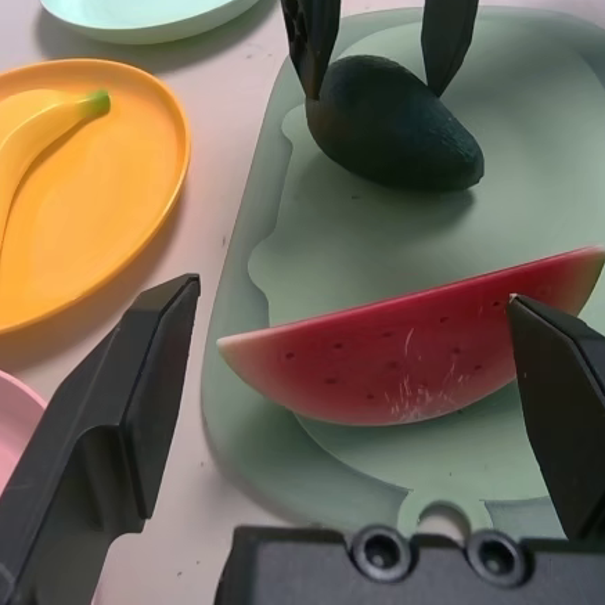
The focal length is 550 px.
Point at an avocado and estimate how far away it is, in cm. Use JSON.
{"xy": [377, 119], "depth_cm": 22.6}
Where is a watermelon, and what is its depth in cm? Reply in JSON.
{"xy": [413, 356], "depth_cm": 16.6}
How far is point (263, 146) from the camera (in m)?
0.286
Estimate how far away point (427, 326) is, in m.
0.161
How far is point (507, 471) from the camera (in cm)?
18.1
